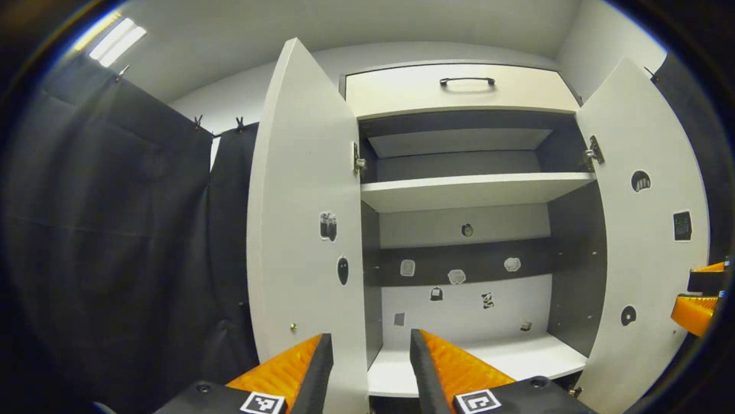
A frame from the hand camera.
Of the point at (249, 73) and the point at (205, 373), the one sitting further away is the point at (249, 73).
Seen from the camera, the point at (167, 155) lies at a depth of six hundred ninety-five millimetres.
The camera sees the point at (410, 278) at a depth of six hundred forty-five millimetres.
